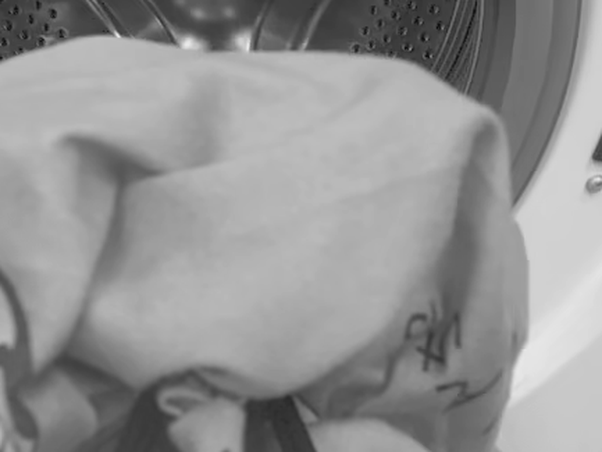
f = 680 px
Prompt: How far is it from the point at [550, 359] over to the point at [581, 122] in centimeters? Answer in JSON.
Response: {"result_cm": 12.2}

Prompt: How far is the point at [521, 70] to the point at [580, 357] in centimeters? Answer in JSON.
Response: {"result_cm": 15.2}

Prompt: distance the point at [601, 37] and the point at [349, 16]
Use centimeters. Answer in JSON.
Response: {"result_cm": 31.3}

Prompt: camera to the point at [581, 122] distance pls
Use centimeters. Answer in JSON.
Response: {"result_cm": 31.7}

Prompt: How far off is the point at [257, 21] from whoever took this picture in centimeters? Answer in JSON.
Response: {"result_cm": 57.9}

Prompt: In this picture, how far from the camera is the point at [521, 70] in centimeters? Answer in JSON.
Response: {"result_cm": 30.1}

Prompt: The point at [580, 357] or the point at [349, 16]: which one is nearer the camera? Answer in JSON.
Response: {"result": "point at [580, 357]"}

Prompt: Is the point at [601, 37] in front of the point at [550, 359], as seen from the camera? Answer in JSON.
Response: {"result": true}

